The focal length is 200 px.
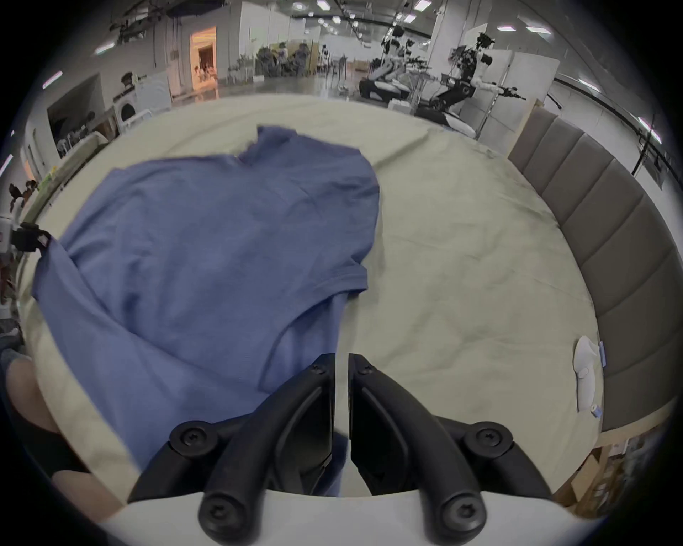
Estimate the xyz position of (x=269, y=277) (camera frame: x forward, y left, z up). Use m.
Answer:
(0.158, 0.058, -0.003)

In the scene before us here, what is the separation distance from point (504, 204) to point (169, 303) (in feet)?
1.801

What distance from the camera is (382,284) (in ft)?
0.567

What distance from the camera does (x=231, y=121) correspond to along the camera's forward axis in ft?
1.191

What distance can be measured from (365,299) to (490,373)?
14.1 cm

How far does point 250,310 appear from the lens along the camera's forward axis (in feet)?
0.466

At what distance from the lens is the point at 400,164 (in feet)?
1.009

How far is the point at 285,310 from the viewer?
0.444 feet

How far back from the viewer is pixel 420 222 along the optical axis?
0.227 metres

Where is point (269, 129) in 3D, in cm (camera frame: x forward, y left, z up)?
(24.3, 10.9, 21.8)

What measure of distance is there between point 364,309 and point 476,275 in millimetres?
144

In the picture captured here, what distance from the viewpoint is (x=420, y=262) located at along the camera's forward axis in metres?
0.193

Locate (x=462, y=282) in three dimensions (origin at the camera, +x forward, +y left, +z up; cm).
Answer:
(18.9, -12.7, -0.9)

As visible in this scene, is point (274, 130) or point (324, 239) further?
point (274, 130)

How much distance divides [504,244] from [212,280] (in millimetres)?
372

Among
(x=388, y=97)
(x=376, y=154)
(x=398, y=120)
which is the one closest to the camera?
(x=376, y=154)

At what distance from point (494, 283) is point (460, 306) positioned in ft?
0.245

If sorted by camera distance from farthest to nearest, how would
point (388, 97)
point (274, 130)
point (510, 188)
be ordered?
point (388, 97) > point (510, 188) > point (274, 130)

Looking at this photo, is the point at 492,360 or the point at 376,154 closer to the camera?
the point at 492,360

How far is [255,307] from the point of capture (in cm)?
14.3

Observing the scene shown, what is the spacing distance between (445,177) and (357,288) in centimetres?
30.5

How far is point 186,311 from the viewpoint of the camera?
0.419 ft

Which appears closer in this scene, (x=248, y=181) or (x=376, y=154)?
(x=248, y=181)
